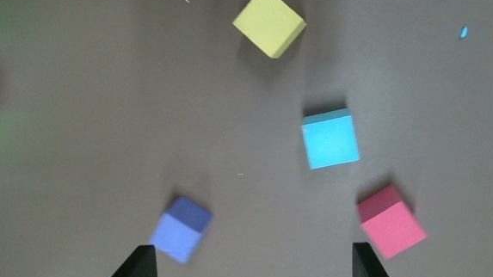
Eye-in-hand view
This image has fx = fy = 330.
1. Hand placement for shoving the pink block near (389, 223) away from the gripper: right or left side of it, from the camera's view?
Left.
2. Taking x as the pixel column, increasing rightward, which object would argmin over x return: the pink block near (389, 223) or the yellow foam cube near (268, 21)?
The yellow foam cube.
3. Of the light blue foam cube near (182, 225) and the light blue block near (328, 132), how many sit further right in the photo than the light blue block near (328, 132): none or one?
None.
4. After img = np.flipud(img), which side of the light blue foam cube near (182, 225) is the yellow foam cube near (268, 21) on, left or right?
Right.
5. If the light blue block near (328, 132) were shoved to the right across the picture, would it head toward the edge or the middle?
The edge.
